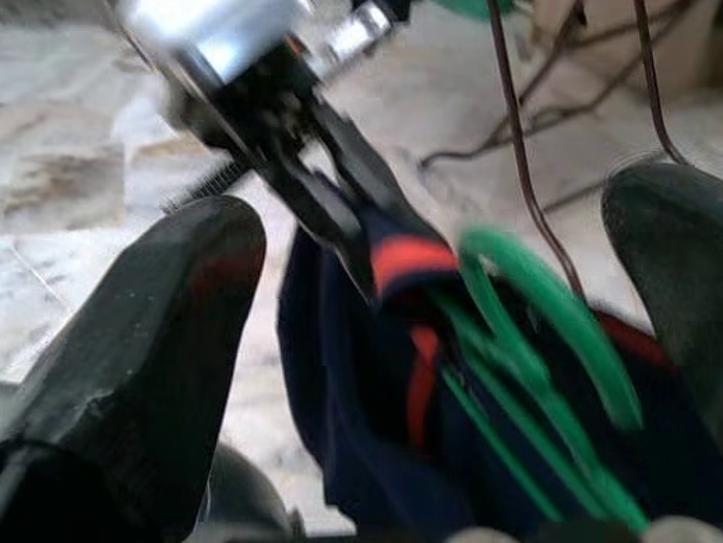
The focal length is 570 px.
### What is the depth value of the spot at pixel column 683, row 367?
roughly 84mm

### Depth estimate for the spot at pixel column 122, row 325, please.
roughly 63mm

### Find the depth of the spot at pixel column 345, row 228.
roughly 192mm

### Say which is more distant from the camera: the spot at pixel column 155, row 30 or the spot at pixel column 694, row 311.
the spot at pixel column 155, row 30

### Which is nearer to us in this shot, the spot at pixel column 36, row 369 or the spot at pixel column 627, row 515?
the spot at pixel column 36, row 369

